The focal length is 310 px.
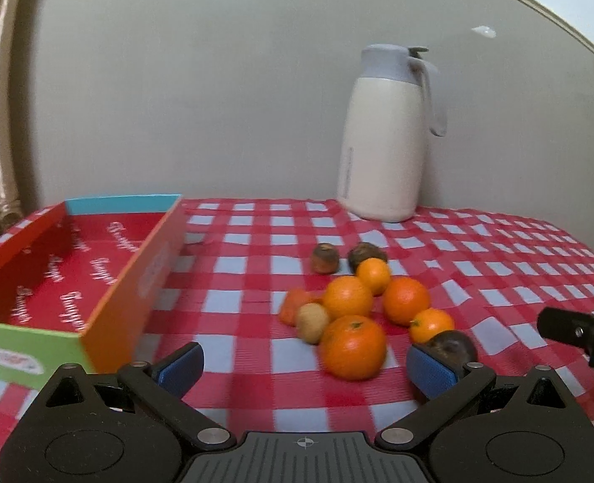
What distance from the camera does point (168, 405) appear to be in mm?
68

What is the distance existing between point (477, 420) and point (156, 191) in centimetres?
59.3

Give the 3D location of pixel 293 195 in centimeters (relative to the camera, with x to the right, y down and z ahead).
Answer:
(-0.7, -8.4, 56.8)

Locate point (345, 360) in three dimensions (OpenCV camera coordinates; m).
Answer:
(0.028, 0.069, 0.171)

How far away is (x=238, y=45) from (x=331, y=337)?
496 millimetres

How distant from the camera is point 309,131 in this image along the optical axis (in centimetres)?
52.5

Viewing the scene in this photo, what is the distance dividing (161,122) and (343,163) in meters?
0.327

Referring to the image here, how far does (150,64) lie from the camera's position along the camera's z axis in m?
0.449

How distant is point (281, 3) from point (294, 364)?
547 millimetres

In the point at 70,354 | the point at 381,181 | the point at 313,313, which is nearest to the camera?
the point at 70,354

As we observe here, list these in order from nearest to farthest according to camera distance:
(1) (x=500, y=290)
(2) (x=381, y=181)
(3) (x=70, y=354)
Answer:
(3) (x=70, y=354) → (1) (x=500, y=290) → (2) (x=381, y=181)

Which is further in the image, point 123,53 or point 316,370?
point 123,53

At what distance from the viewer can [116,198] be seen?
1.056ft

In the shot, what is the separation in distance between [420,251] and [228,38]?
1.500 feet

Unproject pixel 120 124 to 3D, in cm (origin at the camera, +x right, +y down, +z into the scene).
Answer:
(-32.5, -22.3, 48.5)

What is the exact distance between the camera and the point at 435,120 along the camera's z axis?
0.352m

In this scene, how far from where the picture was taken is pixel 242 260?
31.9 centimetres

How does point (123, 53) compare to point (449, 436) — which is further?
point (123, 53)

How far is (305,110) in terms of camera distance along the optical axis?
0.511m

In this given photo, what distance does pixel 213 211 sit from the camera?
1.484ft

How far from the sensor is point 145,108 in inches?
18.94

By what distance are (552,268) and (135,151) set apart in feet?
2.370

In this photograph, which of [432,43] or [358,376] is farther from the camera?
[432,43]
